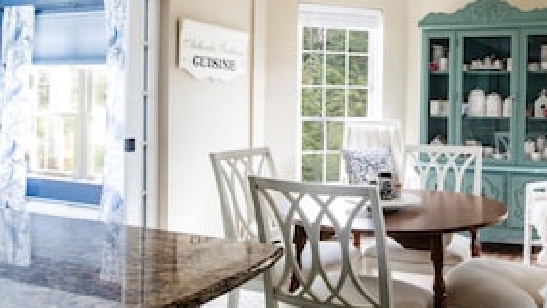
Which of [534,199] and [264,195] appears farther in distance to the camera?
[534,199]

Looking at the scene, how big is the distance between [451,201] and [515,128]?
7.17 ft

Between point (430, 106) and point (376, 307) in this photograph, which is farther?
point (430, 106)

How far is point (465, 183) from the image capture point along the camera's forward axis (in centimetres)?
462

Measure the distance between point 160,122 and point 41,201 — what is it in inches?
123

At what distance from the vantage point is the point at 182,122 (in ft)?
13.9

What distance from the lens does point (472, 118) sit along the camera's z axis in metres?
4.82

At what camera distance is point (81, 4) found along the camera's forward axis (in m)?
6.24

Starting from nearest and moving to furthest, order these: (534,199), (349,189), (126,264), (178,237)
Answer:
1. (126,264)
2. (178,237)
3. (349,189)
4. (534,199)

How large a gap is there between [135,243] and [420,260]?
5.97 feet

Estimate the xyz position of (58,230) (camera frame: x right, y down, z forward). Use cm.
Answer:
(-47, 17, 145)

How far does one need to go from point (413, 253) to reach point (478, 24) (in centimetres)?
263

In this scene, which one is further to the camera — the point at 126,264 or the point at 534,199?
the point at 534,199

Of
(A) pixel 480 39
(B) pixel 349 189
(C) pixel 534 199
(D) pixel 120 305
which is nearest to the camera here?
(D) pixel 120 305

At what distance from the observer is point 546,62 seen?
4.42 m

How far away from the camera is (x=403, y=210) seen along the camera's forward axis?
252 cm

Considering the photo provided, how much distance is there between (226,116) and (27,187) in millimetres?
3135

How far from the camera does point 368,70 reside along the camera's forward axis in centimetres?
518

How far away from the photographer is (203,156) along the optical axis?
4436 millimetres

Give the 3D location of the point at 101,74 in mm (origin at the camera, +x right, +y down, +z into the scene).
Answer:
(-1689, -833, 6245)

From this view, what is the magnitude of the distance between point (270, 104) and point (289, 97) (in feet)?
0.59

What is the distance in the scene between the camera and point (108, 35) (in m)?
5.65

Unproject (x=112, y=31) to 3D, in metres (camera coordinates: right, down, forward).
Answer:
(-1.40, -1.12, 5.49)
